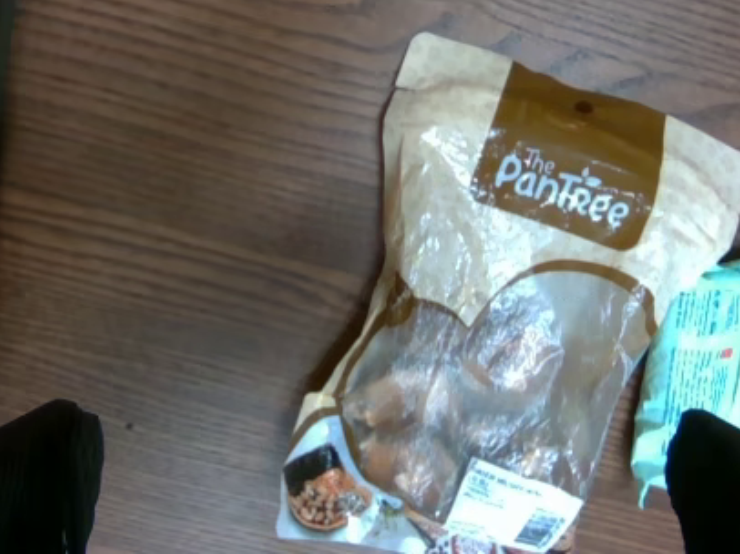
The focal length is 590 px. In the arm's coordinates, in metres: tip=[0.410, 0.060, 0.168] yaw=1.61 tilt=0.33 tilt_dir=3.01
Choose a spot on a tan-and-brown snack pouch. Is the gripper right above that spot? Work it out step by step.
Tan-and-brown snack pouch: at (564, 197)
Going straight down, the gripper lands at: (352, 252)
Offset right in the image ≈ 0.082 m
Offset up in the image ≈ 0.029 m
Image right, in the arm's axes = (cos(yaw), sin(yaw)) = (cos(1.61), sin(1.61)) = (-0.039, 0.999)
Image up, in the arm's axes = (-sin(yaw), cos(yaw)) = (-0.999, -0.039)
Move = offset right × image right + offset up × image up = 0.082 × (-0.039, 0.999) + 0.029 × (-0.999, -0.039) = (-0.032, 0.081) m
Target = tip + move = (0.410, 0.060) + (-0.032, 0.081) = (0.378, 0.141) m
Distance to move = √((-0.032)² + 0.081²) = 0.087 m
Lined up (within 0.02 m)? 0.087 ≥ 0.02, so no
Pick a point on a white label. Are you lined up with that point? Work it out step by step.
White label: at (511, 511)
Going straight down, the gripper lands at: (352, 252)
Offset right in the image ≈ 0.067 m
Offset up in the image ≈ -0.104 m
Image right, in the arm's axes = (cos(yaw), sin(yaw)) = (cos(1.61), sin(1.61)) = (-0.039, 0.999)
Image up, in the arm's axes = (-sin(yaw), cos(yaw)) = (-0.999, -0.039)
Move = offset right × image right + offset up × image up = 0.067 × (-0.039, 0.999) + (-0.104) × (-0.999, -0.039) = (0.101, 0.071) m
Target = tip + move = (0.410, 0.060) + (0.101, 0.071) = (0.511, 0.131) m
Distance to move = √(0.101² + 0.071²) = 0.123 m
Lined up (within 0.02 m)? 0.123 ≥ 0.02, so no
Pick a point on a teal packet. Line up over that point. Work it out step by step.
Teal packet: at (737, 347)
Going straight down, the gripper lands at: (352, 252)
Offset right in the image ≈ 0.166 m
Offset up in the image ≈ -0.037 m
Image right, in the arm's axes = (cos(yaw), sin(yaw)) = (cos(1.61), sin(1.61)) = (-0.039, 0.999)
Image up, in the arm's axes = (-sin(yaw), cos(yaw)) = (-0.999, -0.039)
Move = offset right × image right + offset up × image up = 0.166 × (-0.039, 0.999) + (-0.037) × (-0.999, -0.039) = (0.030, 0.167) m
Target = tip + move = (0.410, 0.060) + (0.030, 0.167) = (0.440, 0.227) m
Distance to move = √(0.030² + 0.167²) = 0.170 m
Lined up before the move (within 0.02 m)? 0.170 ≥ 0.02, so no
